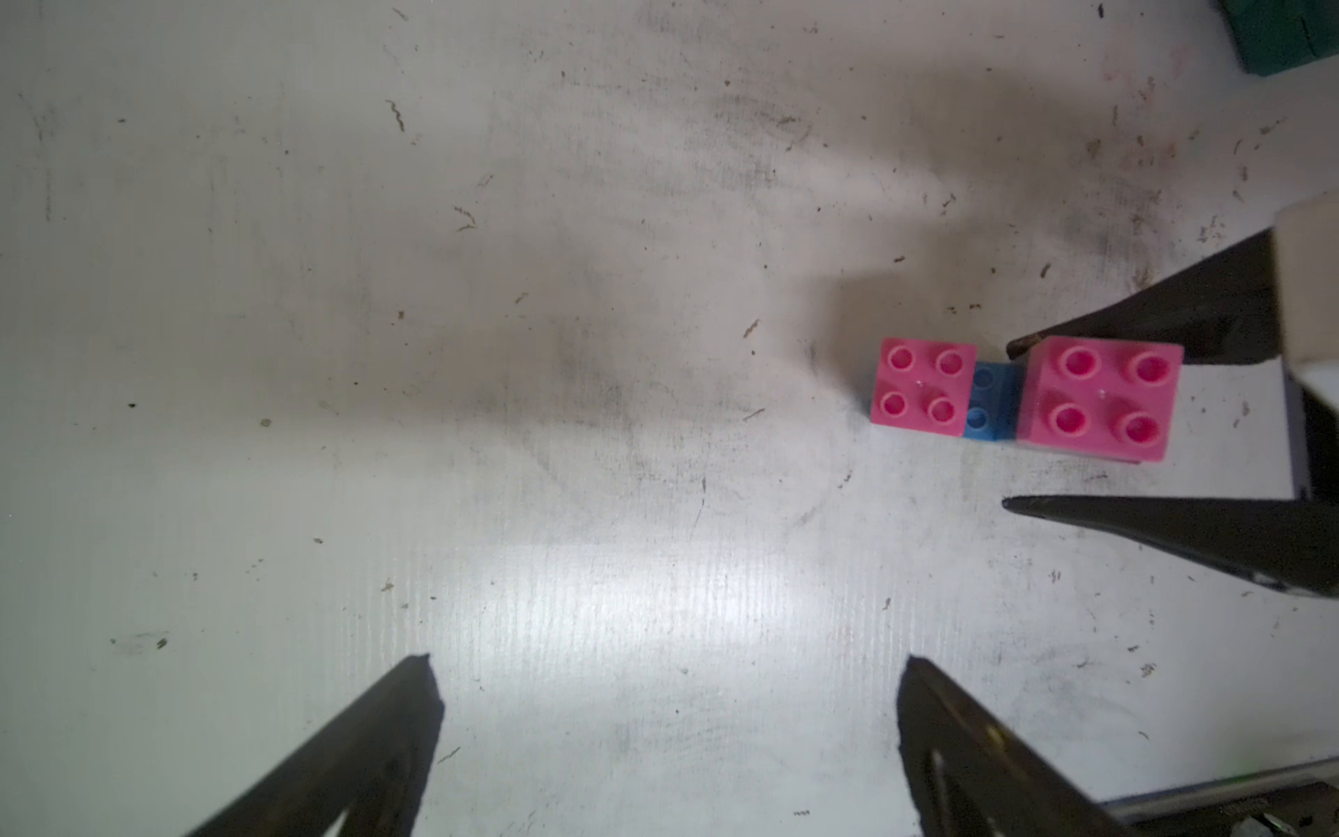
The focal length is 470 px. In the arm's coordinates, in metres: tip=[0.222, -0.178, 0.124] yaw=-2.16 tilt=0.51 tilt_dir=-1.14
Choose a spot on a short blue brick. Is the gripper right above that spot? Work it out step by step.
Short blue brick: pixel (997, 379)
Spot straight below the gripper: (594, 530)
Error right in the picture ≈ 0.157 m
Error up in the picture ≈ 0.060 m
Picture right, in the arm's axes = (cos(yaw), sin(yaw)) = (cos(-2.16), sin(-2.16)) = (-0.556, -0.831)
Picture up, in the arm's axes = (-sin(yaw), cos(yaw)) = (0.831, -0.556)
Move = error right × picture right + error up × picture up = 0.157 × (-0.556, -0.831) + 0.060 × (0.831, -0.556) = (-0.037, -0.164) m
Target = tip + move = (0.222, -0.178) + (-0.037, -0.164) = (0.185, -0.342) m
Distance to move = √((-0.037)² + (-0.164)²) = 0.168 m
Lined up (within 0.02 m)? 0.168 ≥ 0.02, so no
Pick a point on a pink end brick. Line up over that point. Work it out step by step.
Pink end brick: pixel (1099, 388)
Spot straight below the gripper: (594, 530)
Error right in the picture ≈ 0.161 m
Error up in the picture ≈ 0.056 m
Picture right, in the arm's axes = (cos(yaw), sin(yaw)) = (cos(-2.16), sin(-2.16)) = (-0.556, -0.831)
Picture up, in the arm's axes = (-sin(yaw), cos(yaw)) = (0.831, -0.556)
Move = error right × picture right + error up × picture up = 0.161 × (-0.556, -0.831) + 0.056 × (0.831, -0.556) = (-0.043, -0.165) m
Target = tip + move = (0.222, -0.178) + (-0.043, -0.165) = (0.179, -0.343) m
Distance to move = √((-0.043)² + (-0.165)²) = 0.171 m
Already lined up (within 0.02 m)? 0.171 ≥ 0.02, so no
